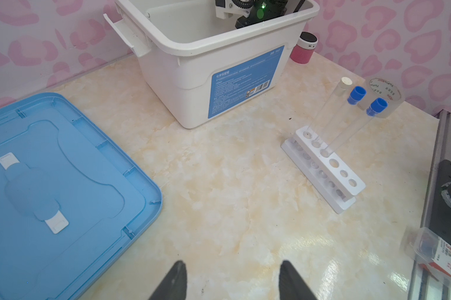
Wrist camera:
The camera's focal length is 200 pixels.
Which side of the blue lid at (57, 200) do I put my fingers on to slide it farther from the gripper, right or left, in the camera view? right
Taking x to grow rightward, would the offset dx = x_centre - x_object for the blue lid be negative or positive? positive
